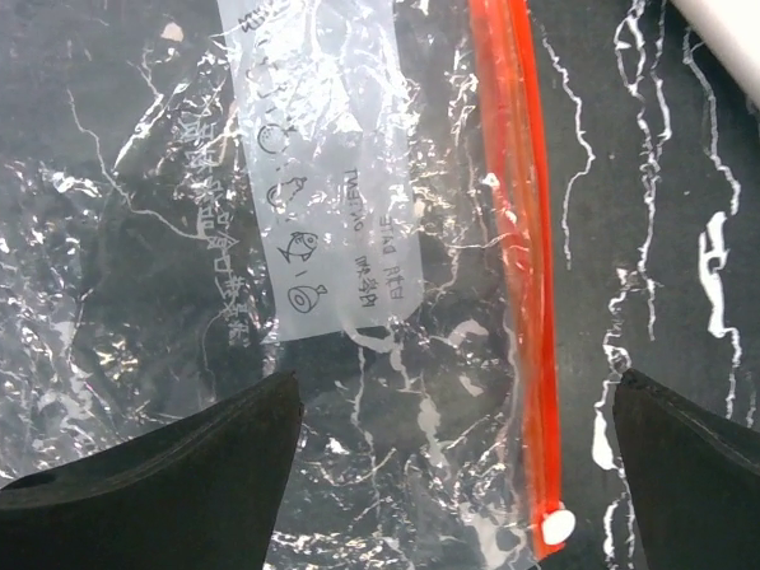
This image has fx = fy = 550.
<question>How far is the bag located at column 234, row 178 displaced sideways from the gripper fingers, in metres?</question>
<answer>0.070 m to the left</answer>
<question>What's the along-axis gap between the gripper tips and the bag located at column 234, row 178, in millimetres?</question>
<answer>roughly 65 mm</answer>
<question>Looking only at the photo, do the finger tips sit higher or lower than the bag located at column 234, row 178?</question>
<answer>lower</answer>
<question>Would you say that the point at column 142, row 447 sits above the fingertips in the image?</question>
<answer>no</answer>
